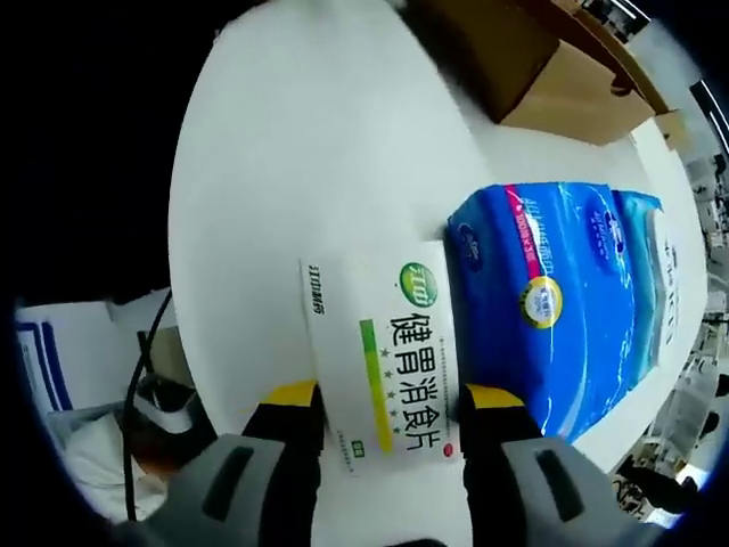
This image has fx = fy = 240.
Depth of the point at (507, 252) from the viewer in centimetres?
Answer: 7.8 cm
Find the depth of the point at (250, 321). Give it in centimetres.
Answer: 12.3 cm
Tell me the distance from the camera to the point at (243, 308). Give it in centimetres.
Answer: 12.3 cm
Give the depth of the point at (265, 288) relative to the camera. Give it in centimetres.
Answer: 12.5 cm
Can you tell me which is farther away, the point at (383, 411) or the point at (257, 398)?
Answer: the point at (257, 398)
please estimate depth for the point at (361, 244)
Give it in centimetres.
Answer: 12.8 cm
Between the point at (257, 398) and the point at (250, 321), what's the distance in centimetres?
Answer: 4.9 cm
